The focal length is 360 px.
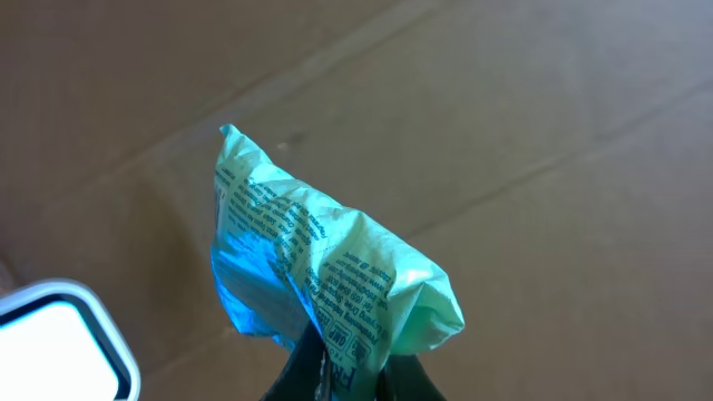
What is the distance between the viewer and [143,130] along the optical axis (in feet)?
0.859

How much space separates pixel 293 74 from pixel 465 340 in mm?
232

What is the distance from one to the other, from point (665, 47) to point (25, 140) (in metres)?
0.447

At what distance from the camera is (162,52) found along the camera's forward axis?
0.826 feet

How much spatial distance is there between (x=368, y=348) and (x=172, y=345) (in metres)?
0.278

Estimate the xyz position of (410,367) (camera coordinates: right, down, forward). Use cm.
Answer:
(1.0, 3.0, 6.5)

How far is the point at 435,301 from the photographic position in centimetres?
8.0

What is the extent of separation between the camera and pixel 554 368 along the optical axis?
27.3 cm

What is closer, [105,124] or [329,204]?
[329,204]

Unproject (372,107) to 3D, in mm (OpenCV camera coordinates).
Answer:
(13, -63, 249)

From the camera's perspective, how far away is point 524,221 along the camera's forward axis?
9.96 inches

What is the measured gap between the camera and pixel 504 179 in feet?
0.817

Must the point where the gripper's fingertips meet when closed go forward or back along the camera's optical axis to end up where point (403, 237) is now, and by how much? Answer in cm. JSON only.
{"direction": "forward", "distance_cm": 16.6}

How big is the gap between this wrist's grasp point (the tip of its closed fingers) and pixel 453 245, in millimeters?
180

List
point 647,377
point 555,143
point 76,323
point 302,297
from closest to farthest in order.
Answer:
point 302,297, point 76,323, point 555,143, point 647,377

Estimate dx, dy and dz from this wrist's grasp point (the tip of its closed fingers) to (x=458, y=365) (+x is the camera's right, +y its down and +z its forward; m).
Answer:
(0.081, 0.094, 0.182)

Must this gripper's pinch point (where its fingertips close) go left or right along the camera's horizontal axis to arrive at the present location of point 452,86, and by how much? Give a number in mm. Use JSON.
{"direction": "right", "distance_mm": 67}

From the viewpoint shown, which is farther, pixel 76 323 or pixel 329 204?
pixel 76 323

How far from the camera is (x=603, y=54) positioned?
0.232 m

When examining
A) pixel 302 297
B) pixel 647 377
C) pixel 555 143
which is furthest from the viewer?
pixel 647 377

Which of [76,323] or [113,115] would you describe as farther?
[113,115]

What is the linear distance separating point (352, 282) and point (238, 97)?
0.214m

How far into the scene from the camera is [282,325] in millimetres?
100

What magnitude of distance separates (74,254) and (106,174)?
7.0cm

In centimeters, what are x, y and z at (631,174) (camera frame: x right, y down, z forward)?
(18.8, -1.7, 24.2)

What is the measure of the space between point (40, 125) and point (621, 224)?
1.384ft

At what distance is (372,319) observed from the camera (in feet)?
0.243
